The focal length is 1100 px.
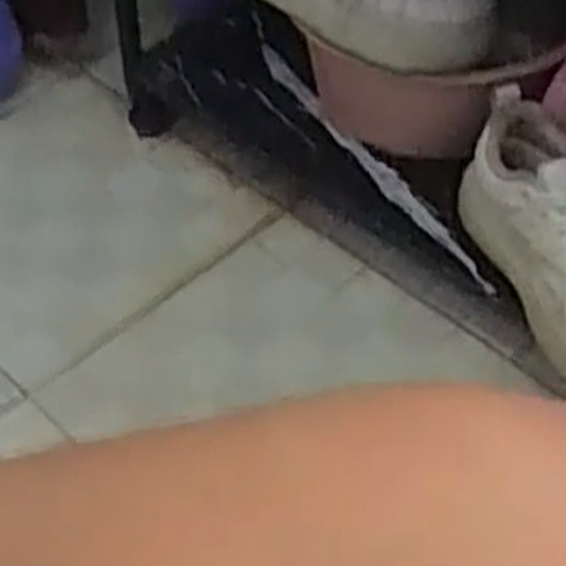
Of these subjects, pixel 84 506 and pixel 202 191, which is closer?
pixel 84 506

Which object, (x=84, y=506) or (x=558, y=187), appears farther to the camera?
(x=558, y=187)

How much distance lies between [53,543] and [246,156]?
28.63 inches

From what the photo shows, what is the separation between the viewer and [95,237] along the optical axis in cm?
97.4

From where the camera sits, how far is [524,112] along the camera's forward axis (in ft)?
2.788

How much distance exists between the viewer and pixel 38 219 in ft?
3.206

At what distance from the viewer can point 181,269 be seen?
0.962 m

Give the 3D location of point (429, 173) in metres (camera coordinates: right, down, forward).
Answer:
(0.124, -0.094, 0.957)

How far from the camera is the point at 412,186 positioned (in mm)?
962

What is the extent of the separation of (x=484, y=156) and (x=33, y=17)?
489 millimetres

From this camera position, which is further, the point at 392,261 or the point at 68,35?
the point at 68,35

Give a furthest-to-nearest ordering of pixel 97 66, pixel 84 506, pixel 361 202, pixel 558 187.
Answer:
pixel 97 66 > pixel 361 202 > pixel 558 187 > pixel 84 506

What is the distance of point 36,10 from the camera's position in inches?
42.41

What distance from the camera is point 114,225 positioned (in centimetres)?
98.4

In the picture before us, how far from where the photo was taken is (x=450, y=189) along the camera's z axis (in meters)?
0.952

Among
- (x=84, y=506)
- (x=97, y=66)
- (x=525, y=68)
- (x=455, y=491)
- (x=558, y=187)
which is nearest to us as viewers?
(x=455, y=491)

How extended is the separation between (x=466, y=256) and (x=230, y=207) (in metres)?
0.246

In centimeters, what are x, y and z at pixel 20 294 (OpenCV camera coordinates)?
(-22.3, 1.0, 92.1)

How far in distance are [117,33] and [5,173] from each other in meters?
0.168

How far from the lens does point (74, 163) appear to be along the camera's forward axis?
3.391 feet

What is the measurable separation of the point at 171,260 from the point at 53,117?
0.209 m

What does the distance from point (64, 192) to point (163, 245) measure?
108 millimetres

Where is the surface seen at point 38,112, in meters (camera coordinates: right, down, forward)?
(-0.240, -0.168, 1.069)
